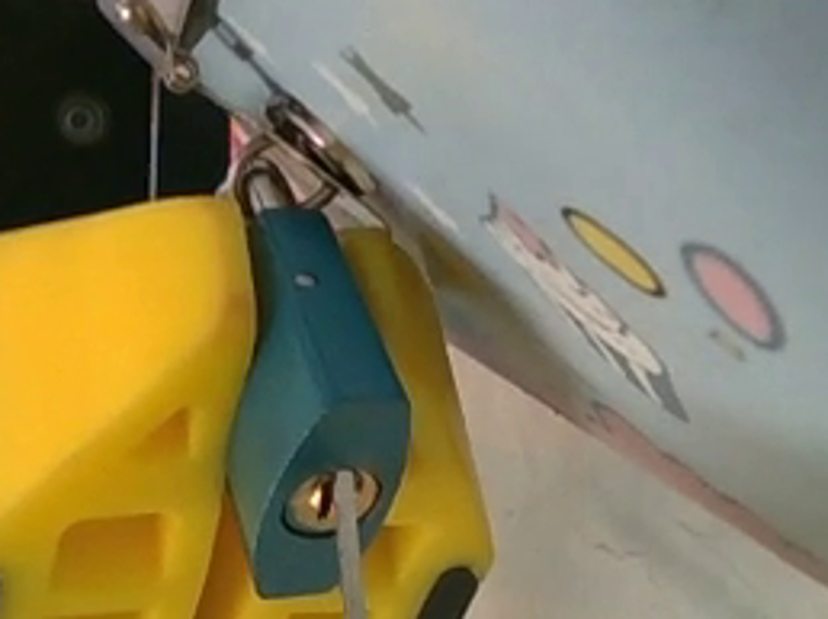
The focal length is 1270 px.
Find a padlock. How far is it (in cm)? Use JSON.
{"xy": [316, 399], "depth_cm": 10.6}
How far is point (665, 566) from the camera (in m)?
0.281
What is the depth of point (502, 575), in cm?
38.0
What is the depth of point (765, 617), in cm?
24.0
